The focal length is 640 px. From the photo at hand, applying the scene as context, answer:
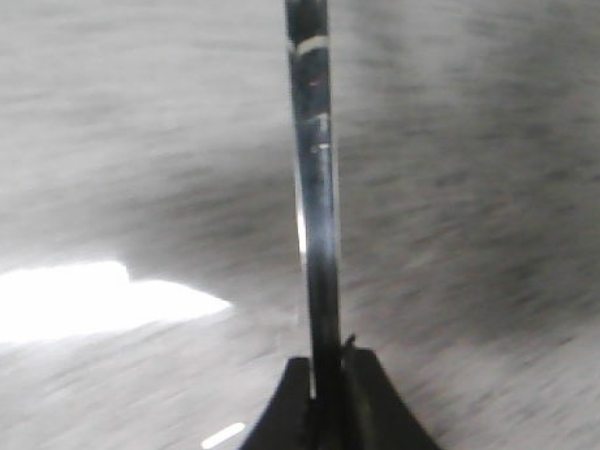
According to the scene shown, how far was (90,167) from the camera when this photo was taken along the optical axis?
142mm

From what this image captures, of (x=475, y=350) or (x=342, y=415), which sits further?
(x=475, y=350)

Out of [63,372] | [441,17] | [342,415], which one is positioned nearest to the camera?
[342,415]

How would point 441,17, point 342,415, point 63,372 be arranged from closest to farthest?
point 342,415
point 441,17
point 63,372

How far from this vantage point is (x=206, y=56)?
0.136 m

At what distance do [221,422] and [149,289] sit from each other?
0.038 m

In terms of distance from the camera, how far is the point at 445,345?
15.0 cm

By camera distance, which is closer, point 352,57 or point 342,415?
point 342,415

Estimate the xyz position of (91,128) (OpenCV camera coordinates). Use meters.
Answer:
(-0.045, -0.021, 0.140)

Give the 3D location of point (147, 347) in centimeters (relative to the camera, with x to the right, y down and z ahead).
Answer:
(-3.6, 2.9, 15.2)

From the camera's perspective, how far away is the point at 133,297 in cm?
15.0

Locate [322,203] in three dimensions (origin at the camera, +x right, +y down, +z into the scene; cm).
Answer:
(0.4, -0.3, 10.2)

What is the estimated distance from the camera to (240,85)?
137 millimetres

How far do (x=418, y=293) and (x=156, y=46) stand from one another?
0.079 m

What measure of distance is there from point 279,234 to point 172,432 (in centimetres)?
5.6

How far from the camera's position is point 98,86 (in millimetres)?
138

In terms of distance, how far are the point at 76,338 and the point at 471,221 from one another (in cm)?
9.5

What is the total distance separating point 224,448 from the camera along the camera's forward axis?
158mm

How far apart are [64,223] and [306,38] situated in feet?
0.260

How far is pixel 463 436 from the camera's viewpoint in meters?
0.156

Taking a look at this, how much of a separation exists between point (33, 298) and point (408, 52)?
101 mm

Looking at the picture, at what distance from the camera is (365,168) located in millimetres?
141
